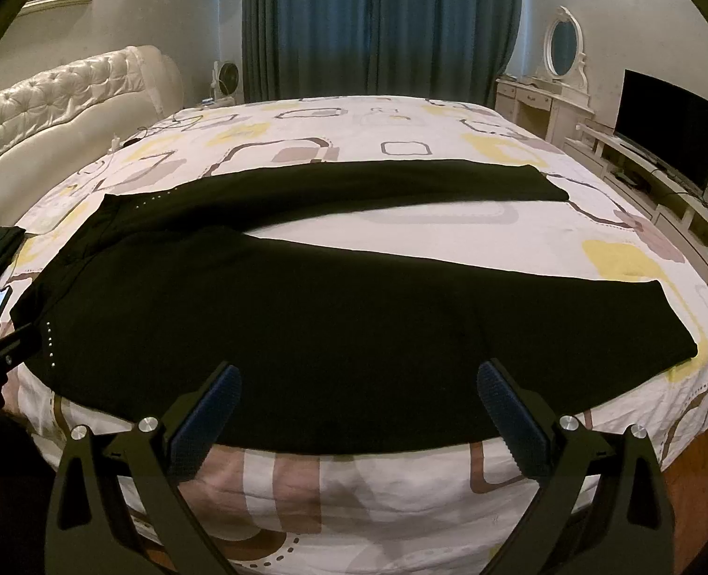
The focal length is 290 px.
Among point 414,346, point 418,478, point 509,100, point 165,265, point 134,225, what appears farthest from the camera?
point 509,100

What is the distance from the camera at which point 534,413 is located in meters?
0.067

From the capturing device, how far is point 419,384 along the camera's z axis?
17.9 centimetres

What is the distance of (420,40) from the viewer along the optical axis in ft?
6.765

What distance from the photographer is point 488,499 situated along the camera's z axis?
121 mm

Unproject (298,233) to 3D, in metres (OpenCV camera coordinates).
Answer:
(-0.064, -0.062, 0.321)

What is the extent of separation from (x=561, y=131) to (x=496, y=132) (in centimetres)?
150.2

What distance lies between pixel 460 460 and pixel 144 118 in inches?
70.48

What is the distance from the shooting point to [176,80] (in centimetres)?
125.8

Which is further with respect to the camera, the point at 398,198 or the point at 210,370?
the point at 398,198

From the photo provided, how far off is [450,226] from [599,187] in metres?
0.591

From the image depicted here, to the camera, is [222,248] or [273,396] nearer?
[273,396]

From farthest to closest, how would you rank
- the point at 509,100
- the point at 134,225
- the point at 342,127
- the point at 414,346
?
the point at 509,100 → the point at 342,127 → the point at 134,225 → the point at 414,346

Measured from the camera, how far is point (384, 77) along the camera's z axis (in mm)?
2385

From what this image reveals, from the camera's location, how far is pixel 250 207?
33.1cm

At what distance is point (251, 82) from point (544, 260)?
3260 mm

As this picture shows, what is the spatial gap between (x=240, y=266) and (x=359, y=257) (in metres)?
0.115

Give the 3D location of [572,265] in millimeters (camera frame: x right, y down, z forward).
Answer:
(267, -25, 279)

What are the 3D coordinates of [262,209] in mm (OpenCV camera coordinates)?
(-113, -96, 335)

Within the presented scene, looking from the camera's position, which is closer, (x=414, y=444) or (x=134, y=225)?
(x=414, y=444)

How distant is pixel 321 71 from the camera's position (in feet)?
7.706

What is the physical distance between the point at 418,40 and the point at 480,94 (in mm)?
919

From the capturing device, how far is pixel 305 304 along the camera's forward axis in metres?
0.229
